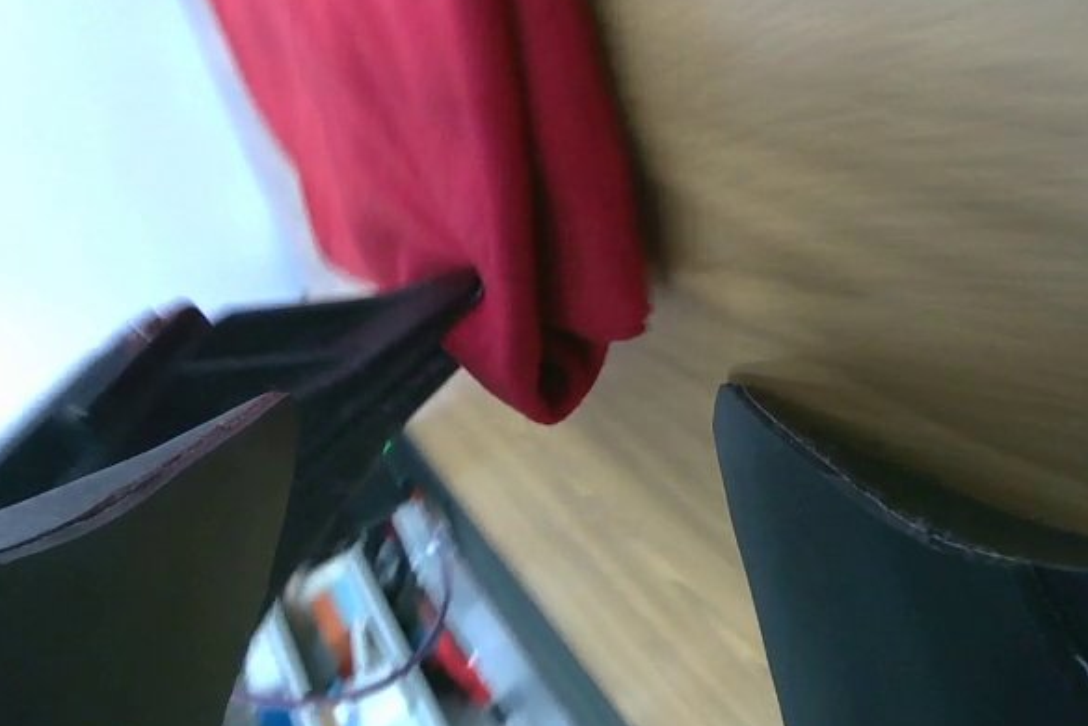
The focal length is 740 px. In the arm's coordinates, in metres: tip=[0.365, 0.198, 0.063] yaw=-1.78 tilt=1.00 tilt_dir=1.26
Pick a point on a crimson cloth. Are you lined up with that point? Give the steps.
Crimson cloth: pixel (402, 4)
Going straight down, the gripper lands at: (597, 356)
Offset right in the image ≈ -0.057 m
Offset up in the image ≈ 0.058 m
Image right, in the arm's axes = (cos(yaw), sin(yaw)) = (cos(-1.78), sin(-1.78)) = (-0.208, -0.978)
Image up, in the arm's axes = (-sin(yaw), cos(yaw)) = (0.978, -0.208)
Move = offset right × image right + offset up × image up = -0.057 × (-0.208, -0.978) + 0.058 × (0.978, -0.208) = (0.069, 0.044) m
New position = tip + move = (0.365, 0.198) + (0.069, 0.044) = (0.434, 0.242) m
Distance to move = √(0.069² + 0.044²) = 0.082 m
Lined up (within 0.02 m)? 0.082 ≥ 0.02, so no
